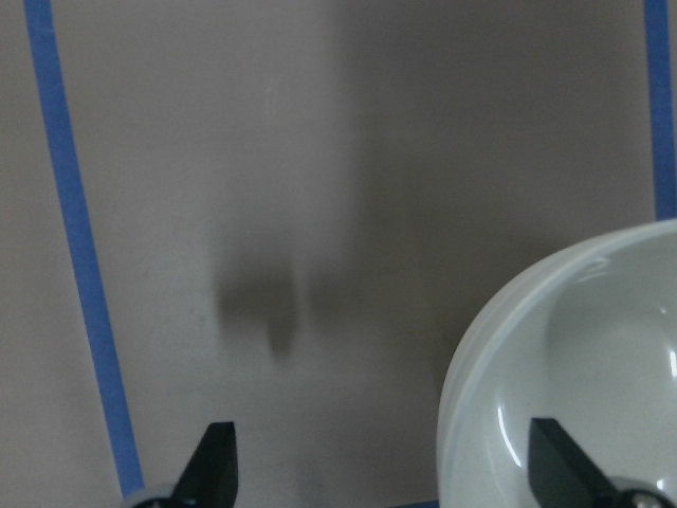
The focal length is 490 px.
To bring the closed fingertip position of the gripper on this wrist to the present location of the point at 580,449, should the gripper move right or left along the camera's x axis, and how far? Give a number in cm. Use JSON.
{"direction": "right", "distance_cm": 4.8}

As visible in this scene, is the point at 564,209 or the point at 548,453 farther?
the point at 564,209

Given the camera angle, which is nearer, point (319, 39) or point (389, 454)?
point (319, 39)

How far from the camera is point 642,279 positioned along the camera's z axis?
20.3cm

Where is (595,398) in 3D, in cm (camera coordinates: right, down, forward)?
(11.0, 6.2, 21.2)

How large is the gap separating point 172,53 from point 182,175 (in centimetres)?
4.6

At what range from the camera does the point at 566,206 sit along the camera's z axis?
20.1 centimetres

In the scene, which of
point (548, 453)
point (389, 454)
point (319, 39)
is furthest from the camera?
point (389, 454)

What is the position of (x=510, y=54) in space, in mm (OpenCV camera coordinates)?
(67, -80, 194)

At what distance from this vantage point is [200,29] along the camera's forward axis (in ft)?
0.613

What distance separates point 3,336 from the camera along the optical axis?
19.6 centimetres

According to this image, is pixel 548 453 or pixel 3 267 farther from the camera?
pixel 3 267

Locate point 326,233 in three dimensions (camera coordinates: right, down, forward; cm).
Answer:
(-0.6, -0.9, 19.8)

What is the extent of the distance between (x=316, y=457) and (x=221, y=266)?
0.298ft

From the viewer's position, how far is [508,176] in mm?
199

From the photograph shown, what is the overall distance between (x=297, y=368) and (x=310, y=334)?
0.050 ft

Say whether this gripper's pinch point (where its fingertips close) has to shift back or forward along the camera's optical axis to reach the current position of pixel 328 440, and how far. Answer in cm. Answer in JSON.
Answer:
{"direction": "forward", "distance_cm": 4.8}

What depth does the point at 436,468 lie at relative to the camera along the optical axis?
0.212 m

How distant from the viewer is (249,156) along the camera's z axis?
0.193m

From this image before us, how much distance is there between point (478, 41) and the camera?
0.631ft

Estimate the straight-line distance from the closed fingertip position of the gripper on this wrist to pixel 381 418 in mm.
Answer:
49

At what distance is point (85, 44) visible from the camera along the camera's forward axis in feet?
0.607

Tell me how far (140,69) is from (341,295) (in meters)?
0.117

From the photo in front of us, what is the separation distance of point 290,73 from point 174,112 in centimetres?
4.7

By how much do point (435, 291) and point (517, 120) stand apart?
0.076 metres

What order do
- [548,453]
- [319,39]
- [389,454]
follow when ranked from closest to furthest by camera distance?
1. [548,453]
2. [319,39]
3. [389,454]

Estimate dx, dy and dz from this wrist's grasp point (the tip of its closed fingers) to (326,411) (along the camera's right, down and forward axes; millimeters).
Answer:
(-19, 8, 46)
